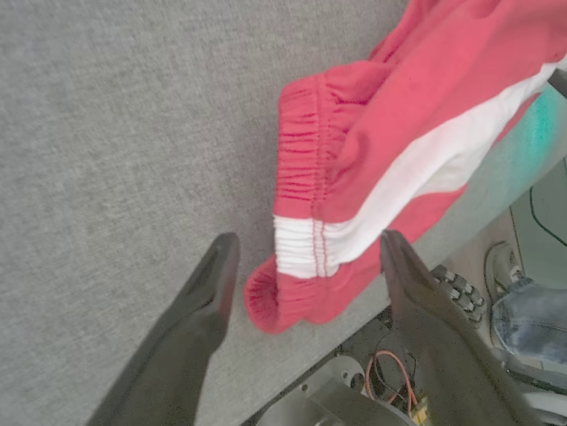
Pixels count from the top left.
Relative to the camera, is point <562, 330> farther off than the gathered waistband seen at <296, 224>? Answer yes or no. yes
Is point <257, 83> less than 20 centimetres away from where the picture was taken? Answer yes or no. yes
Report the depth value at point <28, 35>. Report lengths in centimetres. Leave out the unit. 11
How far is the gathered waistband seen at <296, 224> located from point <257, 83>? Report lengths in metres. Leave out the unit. 0.07
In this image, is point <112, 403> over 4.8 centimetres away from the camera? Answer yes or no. yes
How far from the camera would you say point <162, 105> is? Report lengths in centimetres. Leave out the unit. 13
